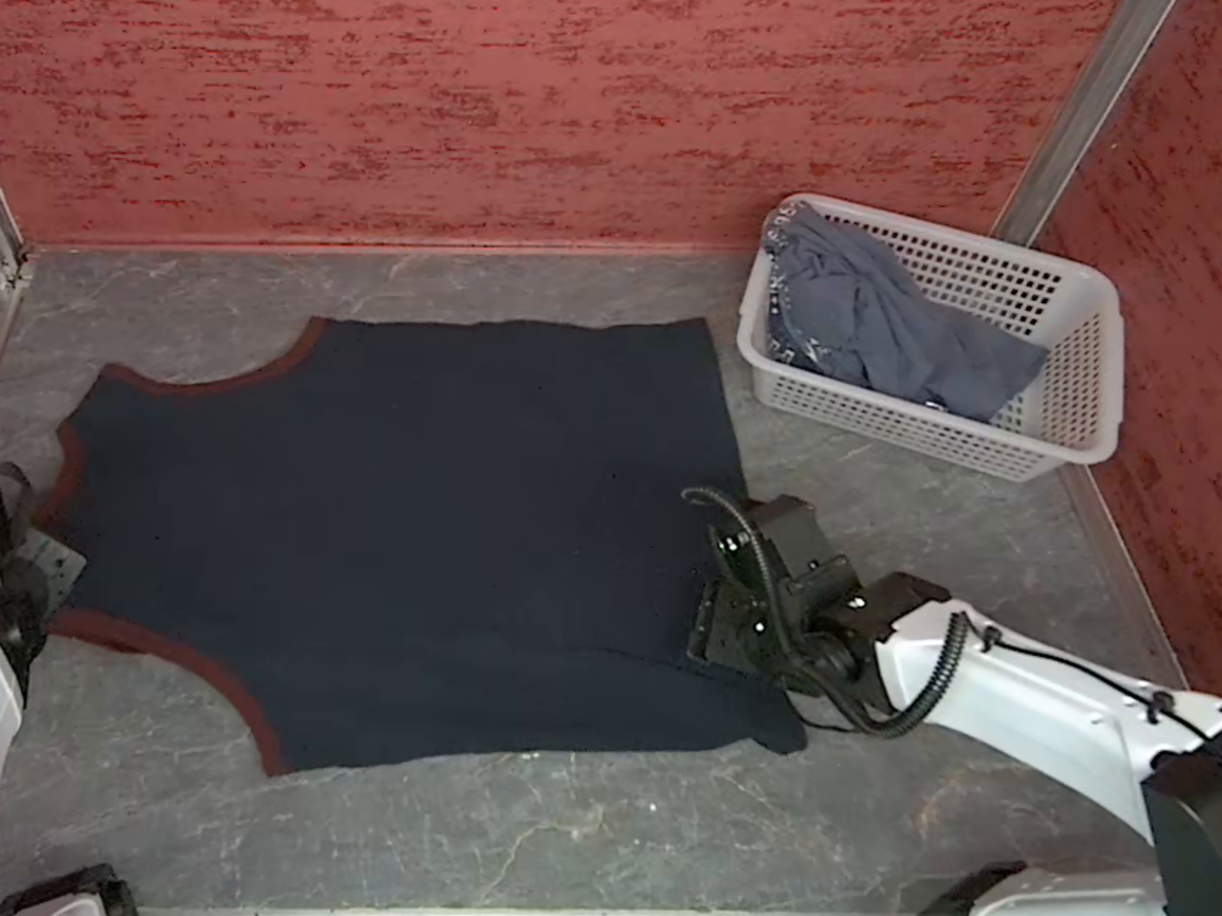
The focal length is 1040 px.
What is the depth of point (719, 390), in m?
1.114
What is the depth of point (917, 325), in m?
1.087
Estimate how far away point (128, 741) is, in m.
0.871
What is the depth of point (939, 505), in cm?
103.0
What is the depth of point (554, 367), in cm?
113.8
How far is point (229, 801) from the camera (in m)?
0.841
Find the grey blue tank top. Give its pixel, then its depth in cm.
(838, 302), 103.7 cm
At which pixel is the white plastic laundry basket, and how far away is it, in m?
(936, 340), 1.093 m
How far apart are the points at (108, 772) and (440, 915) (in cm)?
29.3
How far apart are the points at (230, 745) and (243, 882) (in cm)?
10.7
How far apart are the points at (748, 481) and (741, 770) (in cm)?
28.6
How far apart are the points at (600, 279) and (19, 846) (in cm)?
81.1
